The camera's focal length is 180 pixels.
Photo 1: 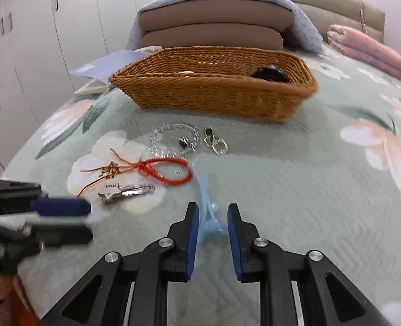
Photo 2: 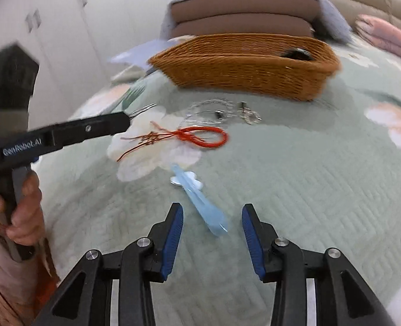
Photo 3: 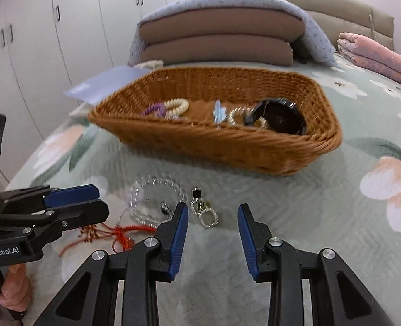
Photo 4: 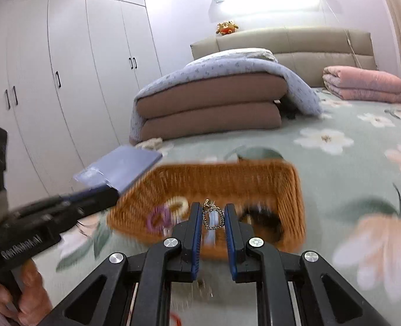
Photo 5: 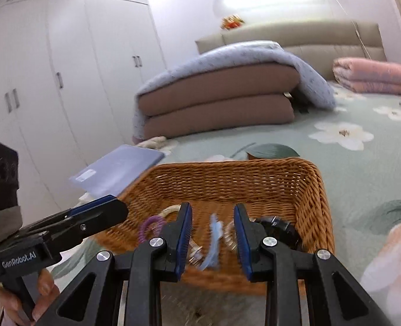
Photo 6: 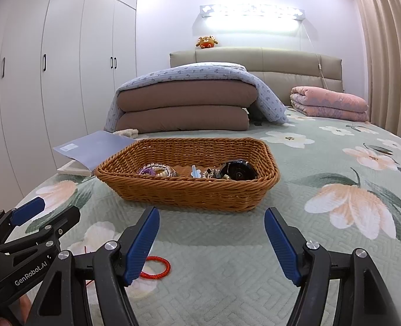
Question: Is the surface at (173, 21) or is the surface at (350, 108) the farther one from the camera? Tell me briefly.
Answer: The surface at (173, 21).

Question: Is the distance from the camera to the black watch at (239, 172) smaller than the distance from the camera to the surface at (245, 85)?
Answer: Yes.

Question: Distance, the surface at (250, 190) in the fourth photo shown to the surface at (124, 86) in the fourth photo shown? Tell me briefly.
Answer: About 1586mm.

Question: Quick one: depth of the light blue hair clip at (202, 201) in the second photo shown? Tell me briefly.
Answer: Maybe 135mm.

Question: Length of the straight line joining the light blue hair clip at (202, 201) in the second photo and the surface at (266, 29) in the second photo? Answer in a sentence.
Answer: My estimate is 693mm.

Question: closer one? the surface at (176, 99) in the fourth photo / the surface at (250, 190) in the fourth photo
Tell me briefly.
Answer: Looks like the surface at (250, 190) in the fourth photo.

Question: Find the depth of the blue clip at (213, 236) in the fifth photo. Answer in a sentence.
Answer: The depth is 202mm.

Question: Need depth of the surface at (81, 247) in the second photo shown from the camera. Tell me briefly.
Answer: Maybe 131mm.

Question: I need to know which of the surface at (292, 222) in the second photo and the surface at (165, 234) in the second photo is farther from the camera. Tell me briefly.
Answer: The surface at (292, 222) in the second photo.

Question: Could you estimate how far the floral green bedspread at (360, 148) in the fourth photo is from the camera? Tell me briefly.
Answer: 344mm.

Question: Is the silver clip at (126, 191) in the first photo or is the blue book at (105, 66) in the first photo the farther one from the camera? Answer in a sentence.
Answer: That would be the blue book.

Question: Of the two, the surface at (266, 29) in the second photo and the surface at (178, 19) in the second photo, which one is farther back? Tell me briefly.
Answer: The surface at (178, 19) in the second photo, I'd say.

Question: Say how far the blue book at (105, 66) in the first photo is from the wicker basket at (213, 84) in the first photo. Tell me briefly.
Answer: ~417mm

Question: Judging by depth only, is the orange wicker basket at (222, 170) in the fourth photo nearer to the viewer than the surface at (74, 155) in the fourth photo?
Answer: Yes.

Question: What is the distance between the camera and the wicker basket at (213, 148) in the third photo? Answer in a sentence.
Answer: It's 161mm away.

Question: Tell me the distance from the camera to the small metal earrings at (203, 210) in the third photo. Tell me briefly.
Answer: Close to 150mm.

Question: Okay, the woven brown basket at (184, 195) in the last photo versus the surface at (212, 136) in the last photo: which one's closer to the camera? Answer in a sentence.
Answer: The woven brown basket at (184, 195) in the last photo is closest.

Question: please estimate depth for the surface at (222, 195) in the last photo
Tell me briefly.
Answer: Estimated at 231mm.

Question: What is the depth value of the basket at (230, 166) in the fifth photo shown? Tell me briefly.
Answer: About 270mm.

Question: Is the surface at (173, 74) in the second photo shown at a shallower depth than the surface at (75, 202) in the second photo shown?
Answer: No.

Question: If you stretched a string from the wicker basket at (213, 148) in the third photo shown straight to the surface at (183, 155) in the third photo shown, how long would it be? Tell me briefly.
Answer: Just about 57mm.

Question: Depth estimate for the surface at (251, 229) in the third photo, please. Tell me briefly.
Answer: Approximately 87mm.

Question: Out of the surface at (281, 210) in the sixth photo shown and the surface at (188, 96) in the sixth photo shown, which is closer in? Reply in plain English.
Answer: Going with the surface at (281, 210) in the sixth photo shown.

